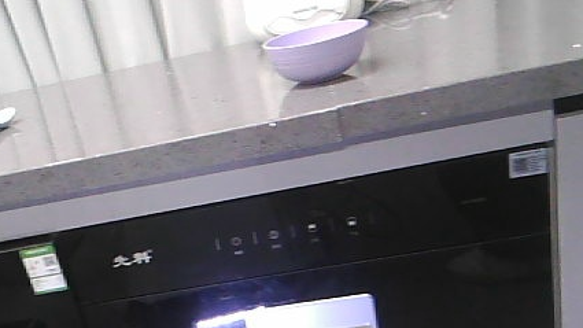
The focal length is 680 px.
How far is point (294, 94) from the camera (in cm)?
85.3
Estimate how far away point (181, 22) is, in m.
1.35
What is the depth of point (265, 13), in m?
1.15
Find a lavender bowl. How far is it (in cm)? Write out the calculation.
Position in the image: (314, 55)
Edges: (274, 65), (364, 42)
Size in pixels = sqrt((364 - 274)**2 + (65 - 42)**2) = 93 px
Real size ~ 11.3 cm
Depth = focal length * real size / size in pixels = 680 * 11.3 / 93 = 82.6 cm
